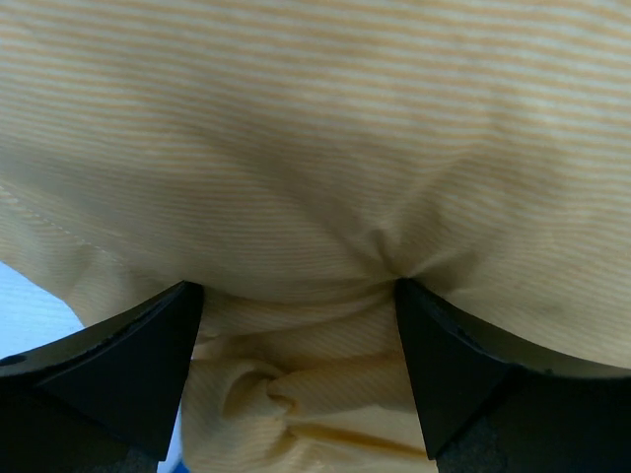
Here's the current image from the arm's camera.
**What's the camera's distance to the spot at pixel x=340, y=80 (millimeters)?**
Around 84 mm.

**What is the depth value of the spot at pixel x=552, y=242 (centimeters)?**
Depth: 10.8 cm.

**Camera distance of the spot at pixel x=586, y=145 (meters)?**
Somewhere near 0.090 m.

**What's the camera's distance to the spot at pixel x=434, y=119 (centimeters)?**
The depth is 8.8 cm.

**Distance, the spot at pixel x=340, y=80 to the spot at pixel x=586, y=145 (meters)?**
About 0.059 m.

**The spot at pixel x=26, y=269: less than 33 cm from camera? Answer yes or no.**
yes

